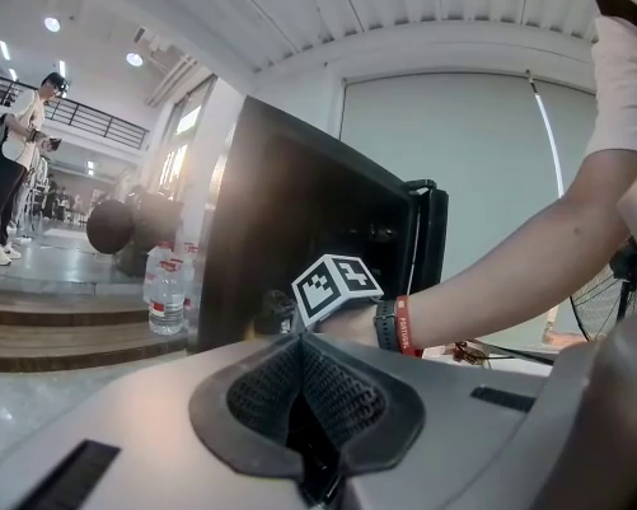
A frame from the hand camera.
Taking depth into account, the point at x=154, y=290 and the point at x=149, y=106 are 6.582m apart.
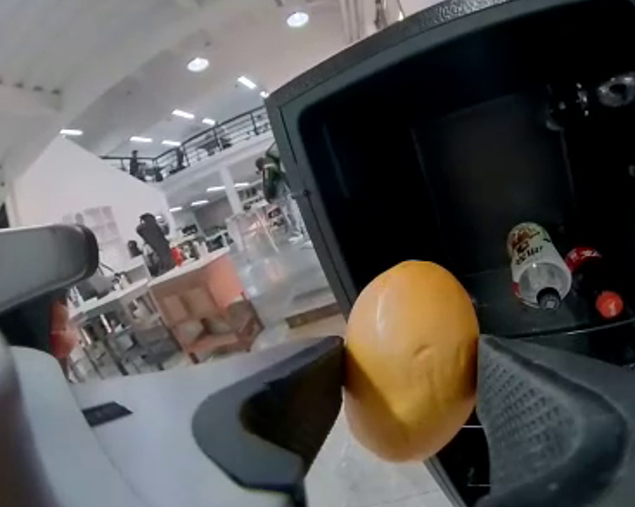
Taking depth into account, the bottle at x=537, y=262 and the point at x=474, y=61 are 0.273m apart.
